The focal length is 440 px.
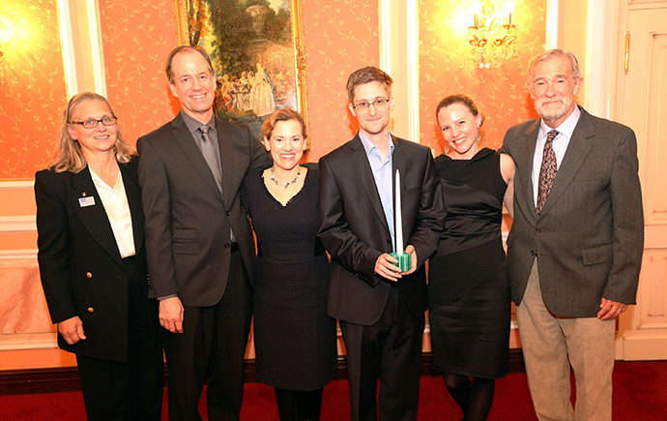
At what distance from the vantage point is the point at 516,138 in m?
2.38

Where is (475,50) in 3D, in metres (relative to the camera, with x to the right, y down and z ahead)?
(1.08, -1.22, 3.32)

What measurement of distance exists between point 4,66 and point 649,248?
529cm

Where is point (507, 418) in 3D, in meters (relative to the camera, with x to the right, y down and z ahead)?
(1.14, 1.36, 2.86)

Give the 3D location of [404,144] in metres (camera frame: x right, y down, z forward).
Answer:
(0.35, -0.33, 2.17)

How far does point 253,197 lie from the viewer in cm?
227

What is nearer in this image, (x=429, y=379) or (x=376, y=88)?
(x=376, y=88)

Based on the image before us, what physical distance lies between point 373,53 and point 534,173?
167 cm

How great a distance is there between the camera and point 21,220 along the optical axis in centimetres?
341

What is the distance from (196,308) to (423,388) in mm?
1944

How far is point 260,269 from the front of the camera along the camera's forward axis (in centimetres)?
227

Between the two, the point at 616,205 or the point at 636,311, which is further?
the point at 636,311

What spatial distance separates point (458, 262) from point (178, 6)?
2.74m

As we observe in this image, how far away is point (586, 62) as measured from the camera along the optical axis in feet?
11.1

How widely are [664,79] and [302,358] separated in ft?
11.4

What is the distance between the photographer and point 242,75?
330 centimetres

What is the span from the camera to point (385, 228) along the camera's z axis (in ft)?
6.82

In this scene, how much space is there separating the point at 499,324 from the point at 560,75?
50.3 inches

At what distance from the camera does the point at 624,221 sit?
80.0 inches

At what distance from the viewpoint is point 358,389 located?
83.7 inches
